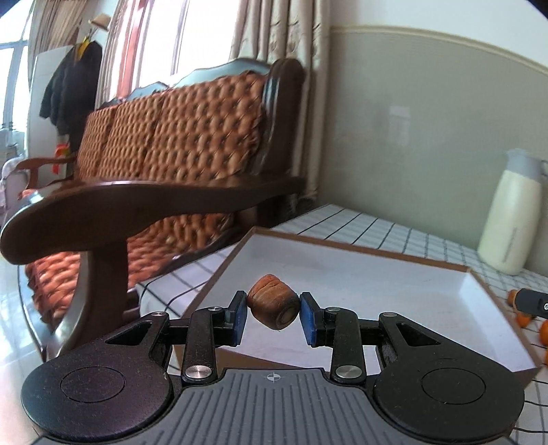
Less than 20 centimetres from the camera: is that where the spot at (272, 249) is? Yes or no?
No.

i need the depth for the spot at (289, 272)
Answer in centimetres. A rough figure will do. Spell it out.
Thirty-two centimetres.

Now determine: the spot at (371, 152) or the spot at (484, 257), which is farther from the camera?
The spot at (371, 152).

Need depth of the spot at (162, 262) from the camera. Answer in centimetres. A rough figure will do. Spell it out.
Fifty-nine centimetres.

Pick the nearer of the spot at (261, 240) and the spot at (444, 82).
The spot at (261, 240).

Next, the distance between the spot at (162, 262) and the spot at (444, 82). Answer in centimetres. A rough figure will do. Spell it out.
Eighty-six centimetres.

